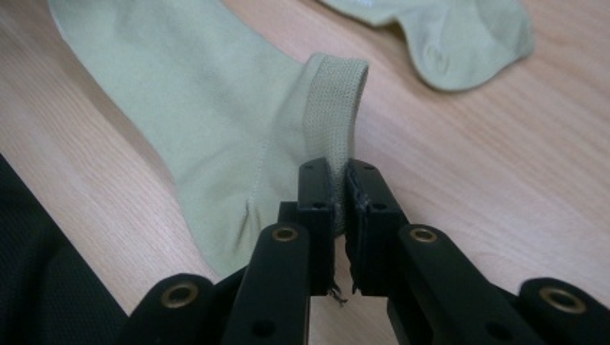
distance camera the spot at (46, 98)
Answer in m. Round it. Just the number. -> 0.18
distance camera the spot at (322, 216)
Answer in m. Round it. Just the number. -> 0.07
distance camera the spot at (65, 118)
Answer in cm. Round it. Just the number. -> 18
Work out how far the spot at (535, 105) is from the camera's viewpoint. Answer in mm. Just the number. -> 164
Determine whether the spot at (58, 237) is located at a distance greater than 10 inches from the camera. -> no
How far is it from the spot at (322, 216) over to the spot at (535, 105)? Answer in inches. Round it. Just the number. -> 6
